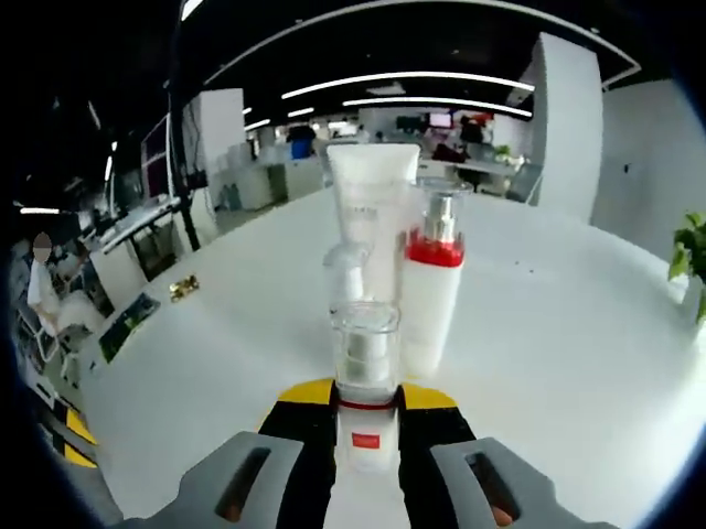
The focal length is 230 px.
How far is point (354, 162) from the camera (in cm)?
13.7
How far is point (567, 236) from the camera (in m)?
0.48
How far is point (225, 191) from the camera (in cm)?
316.3
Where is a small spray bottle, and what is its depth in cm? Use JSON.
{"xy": [435, 250], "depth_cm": 13.7}
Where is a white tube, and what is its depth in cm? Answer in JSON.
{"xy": [373, 175], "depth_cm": 13.9}
